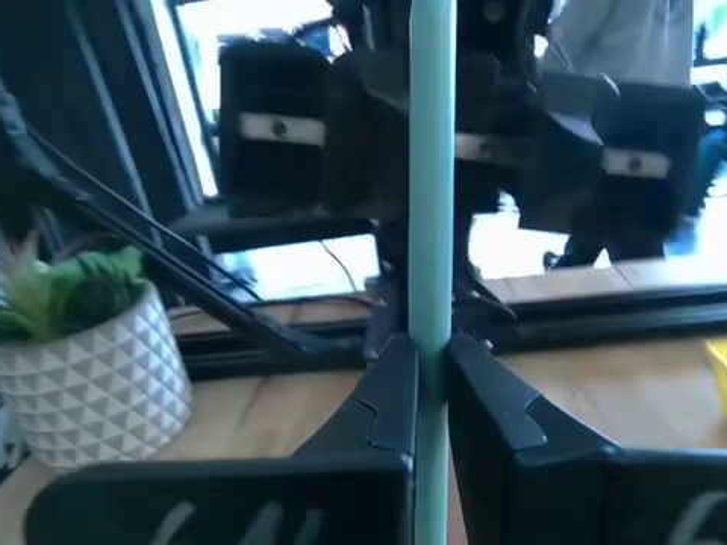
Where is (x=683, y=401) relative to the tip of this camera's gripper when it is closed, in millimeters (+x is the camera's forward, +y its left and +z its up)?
(263, -237, -84)

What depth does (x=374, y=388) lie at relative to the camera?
0.078 metres

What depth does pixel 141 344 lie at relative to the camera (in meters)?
0.398

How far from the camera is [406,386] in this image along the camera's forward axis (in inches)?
3.05

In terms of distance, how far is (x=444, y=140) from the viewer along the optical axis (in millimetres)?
95

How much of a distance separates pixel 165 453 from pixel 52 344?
130mm

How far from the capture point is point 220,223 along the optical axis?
838 mm

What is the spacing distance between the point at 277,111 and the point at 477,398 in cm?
13.7

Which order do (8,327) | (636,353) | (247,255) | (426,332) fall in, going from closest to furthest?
(426,332), (8,327), (636,353), (247,255)

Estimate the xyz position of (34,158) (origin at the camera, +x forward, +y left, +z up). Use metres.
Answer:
(0.442, 0.288, 0.100)

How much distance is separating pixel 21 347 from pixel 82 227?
0.436 ft

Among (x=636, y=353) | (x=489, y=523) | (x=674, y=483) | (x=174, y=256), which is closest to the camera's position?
(x=674, y=483)

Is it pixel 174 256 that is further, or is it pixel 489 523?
pixel 174 256

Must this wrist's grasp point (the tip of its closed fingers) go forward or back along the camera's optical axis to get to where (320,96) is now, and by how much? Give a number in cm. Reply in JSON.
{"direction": "forward", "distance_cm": 6.9}

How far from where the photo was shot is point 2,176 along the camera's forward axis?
1.436 feet

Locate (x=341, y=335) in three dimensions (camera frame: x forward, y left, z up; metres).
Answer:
(0.529, 0.023, -0.067)

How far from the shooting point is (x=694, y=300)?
48.1 centimetres

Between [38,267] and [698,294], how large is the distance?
595mm

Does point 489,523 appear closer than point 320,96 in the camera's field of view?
Yes

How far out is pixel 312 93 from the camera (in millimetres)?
177

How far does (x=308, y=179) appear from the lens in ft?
0.616

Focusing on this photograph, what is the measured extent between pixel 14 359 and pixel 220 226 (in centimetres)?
49.3

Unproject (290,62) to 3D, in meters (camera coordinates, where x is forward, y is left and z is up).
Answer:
(0.172, 0.025, 0.073)

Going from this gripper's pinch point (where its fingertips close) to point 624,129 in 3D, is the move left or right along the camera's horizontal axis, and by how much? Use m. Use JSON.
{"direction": "right", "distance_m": 0.070}

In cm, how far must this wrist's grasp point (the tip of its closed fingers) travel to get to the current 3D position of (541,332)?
39.8

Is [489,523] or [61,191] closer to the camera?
[489,523]

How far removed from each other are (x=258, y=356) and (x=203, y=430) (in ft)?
0.313
